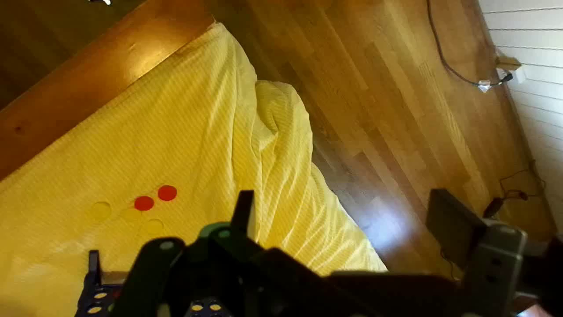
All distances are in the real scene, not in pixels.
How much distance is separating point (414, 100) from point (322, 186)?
946mm

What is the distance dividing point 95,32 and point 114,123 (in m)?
0.70

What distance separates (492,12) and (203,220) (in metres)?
1.48

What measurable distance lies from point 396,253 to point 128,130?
1.68 m

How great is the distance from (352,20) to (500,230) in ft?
4.42

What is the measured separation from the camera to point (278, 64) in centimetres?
131.8

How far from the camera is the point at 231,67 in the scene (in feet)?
1.81

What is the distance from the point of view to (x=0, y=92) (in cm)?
105.2

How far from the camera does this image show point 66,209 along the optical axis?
0.56 m

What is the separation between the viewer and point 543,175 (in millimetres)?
1786

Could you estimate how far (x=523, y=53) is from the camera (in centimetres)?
136.9

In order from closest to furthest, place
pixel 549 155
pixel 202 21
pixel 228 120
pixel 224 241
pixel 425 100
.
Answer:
pixel 224 241
pixel 202 21
pixel 228 120
pixel 425 100
pixel 549 155

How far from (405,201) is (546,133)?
0.73 metres

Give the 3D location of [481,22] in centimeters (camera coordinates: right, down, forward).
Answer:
(86.7, -60.6, 141.4)

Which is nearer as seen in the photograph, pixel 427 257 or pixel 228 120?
pixel 228 120

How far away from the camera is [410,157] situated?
1.61 m

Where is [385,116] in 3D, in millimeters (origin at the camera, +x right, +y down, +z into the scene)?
(475, -205, 1499)

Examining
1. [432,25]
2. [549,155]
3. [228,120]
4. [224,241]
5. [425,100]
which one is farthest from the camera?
[549,155]

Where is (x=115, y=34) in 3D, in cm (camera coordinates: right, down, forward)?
(-22.8, -17.2, 43.8)

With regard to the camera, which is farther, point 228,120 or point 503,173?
point 503,173

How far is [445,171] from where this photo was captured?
5.502ft

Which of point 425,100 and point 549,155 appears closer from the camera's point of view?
point 425,100

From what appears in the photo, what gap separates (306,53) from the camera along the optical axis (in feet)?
4.34
